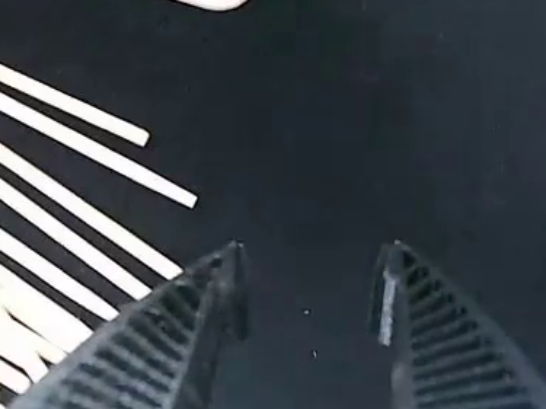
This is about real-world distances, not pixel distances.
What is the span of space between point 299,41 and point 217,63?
33 millimetres

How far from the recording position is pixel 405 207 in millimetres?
253

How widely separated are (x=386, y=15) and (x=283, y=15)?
4.1 centimetres

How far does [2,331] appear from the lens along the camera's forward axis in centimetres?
23.1

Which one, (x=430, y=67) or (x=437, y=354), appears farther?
(x=430, y=67)

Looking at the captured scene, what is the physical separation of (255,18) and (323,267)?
99 millimetres

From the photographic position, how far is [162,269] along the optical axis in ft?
0.787

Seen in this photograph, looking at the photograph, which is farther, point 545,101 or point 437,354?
point 545,101

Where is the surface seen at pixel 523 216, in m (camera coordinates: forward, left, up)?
(0.256, -0.097, -0.004)

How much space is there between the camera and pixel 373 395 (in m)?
0.243

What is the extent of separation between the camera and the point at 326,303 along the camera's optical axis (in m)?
0.246

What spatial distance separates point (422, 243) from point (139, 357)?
170mm

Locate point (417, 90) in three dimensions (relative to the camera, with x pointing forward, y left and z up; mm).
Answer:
(257, -57, 45)

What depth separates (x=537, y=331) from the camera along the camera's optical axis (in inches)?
9.94

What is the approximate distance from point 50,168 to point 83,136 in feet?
0.054

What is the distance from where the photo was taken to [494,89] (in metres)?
0.260

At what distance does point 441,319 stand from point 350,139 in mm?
150

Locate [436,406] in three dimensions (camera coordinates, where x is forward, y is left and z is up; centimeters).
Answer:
(9.1, -2.2, -2.7)

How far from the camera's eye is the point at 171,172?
0.245 meters

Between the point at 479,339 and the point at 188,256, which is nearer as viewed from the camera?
the point at 479,339

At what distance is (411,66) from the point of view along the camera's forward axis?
0.846ft
